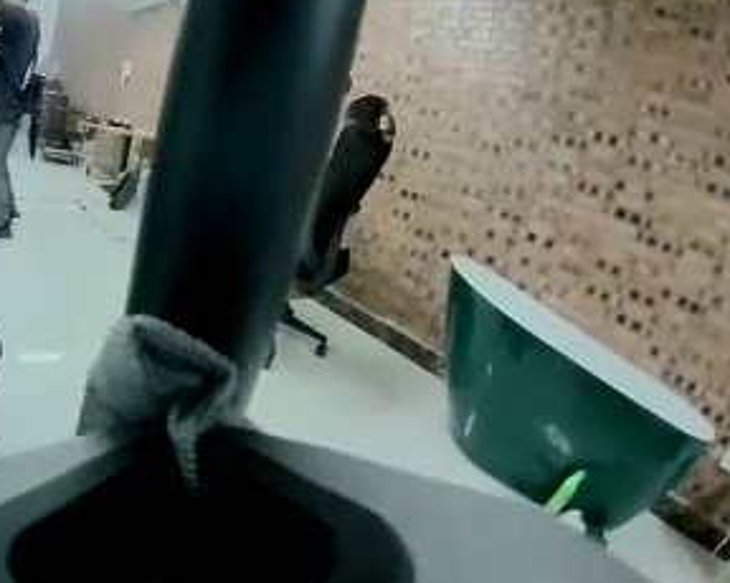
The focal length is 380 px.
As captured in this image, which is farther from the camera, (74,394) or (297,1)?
(74,394)

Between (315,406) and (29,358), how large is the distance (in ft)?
3.713

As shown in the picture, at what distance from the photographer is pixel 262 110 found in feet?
0.252

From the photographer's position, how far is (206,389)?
95 mm

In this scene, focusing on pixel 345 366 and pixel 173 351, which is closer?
pixel 173 351

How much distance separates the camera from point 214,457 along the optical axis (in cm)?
9.1

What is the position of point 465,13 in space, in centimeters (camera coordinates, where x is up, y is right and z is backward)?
(151.6, 69.7, -201.4)

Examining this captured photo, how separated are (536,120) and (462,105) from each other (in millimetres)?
402

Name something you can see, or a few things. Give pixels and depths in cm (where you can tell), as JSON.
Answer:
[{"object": "bunched grey cloth", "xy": [155, 378], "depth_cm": 8.8}, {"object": "green tub", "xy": [558, 409]}]

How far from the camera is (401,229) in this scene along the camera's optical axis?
236.2 centimetres

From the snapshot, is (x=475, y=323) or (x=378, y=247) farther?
(x=378, y=247)

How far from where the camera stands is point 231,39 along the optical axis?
7.0 centimetres

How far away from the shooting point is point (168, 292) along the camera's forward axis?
3.84 inches

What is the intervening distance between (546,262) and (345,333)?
3.706 ft

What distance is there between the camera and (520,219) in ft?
6.735

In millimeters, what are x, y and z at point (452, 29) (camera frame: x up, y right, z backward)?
(1453, 616, -2064)

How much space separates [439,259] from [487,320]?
798 millimetres

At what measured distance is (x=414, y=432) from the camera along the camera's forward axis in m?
1.713
